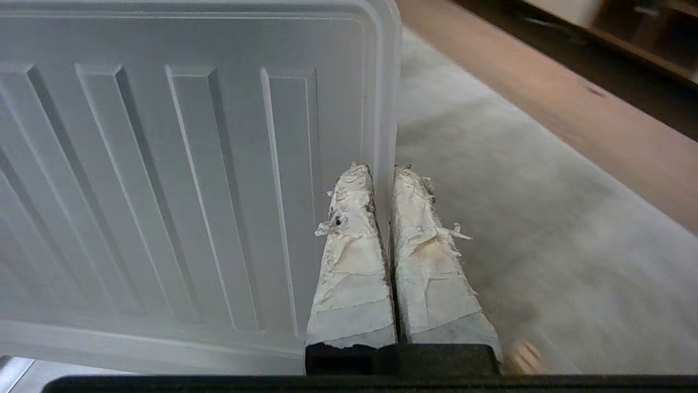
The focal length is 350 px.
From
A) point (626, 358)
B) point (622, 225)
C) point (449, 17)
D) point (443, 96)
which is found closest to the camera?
point (626, 358)

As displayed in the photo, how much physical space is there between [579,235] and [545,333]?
0.264 metres

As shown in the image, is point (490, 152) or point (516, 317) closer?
point (516, 317)

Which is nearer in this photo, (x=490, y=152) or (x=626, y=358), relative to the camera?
(x=626, y=358)

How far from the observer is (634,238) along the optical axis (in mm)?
795

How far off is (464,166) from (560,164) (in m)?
0.259

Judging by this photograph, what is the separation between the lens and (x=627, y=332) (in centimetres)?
67.4

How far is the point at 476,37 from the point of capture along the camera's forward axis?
135.1cm

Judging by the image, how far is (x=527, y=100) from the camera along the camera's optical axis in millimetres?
1107

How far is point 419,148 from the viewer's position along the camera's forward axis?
100.1cm

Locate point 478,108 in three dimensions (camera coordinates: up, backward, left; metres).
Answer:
(0.283, -1.093, -0.400)

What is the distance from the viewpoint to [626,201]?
859 mm

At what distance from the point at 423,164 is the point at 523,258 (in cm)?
34.6

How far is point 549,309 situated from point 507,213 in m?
0.239

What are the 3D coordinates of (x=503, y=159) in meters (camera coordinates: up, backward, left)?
(0.110, -0.958, -0.419)

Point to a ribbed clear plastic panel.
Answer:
(163, 164)

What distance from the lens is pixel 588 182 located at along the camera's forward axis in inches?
35.37

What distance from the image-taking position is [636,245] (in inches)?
30.93
